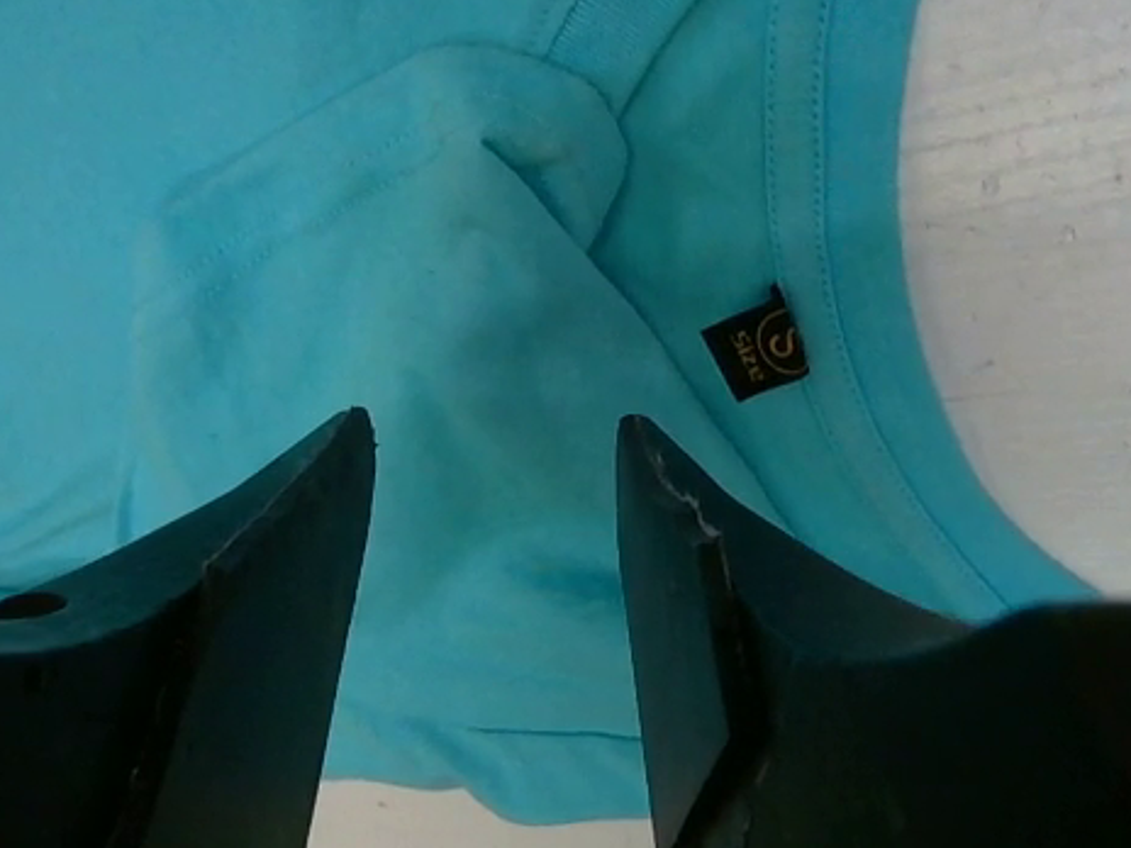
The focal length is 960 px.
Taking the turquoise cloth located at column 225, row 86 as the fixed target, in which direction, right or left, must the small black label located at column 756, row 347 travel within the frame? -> left
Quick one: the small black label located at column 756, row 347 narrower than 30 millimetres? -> yes
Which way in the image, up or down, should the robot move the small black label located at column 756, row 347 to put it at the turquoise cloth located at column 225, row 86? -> up
